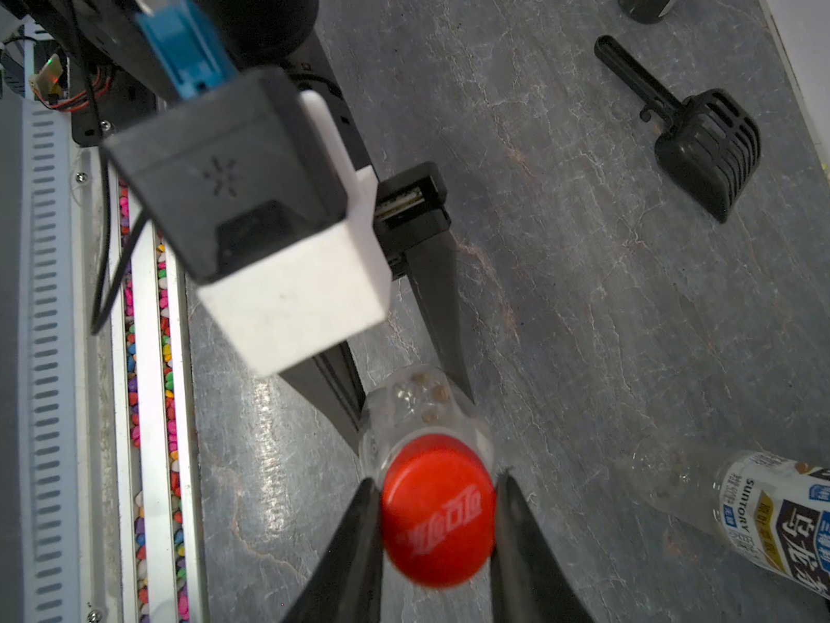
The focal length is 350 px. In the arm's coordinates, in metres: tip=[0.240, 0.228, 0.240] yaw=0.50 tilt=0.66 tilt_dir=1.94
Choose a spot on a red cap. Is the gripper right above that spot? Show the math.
Red cap: at (437, 518)
Spot straight below the gripper: (434, 502)
Error right in the image ≈ 0.000 m
Error up in the image ≈ 0.000 m
Image right, in the arm's axes = (cos(yaw), sin(yaw)) = (cos(0.50), sin(0.50)) = (0.878, 0.479)
Image up, in the arm's axes = (-sin(yaw), cos(yaw)) = (-0.479, 0.878)
Move = error right · image right + error up · image up = 0.000 · (0.878, 0.479) + 0.000 · (-0.479, 0.878) = (0.000, 0.000) m
Goal = tip + move = (0.240, 0.228) + (0.000, 0.000) = (0.240, 0.228) m
Distance to move = √(0.000² + 0.000²) = 0.000 m
Lined up (within 0.02 m)? 0.000 < 0.02, so yes
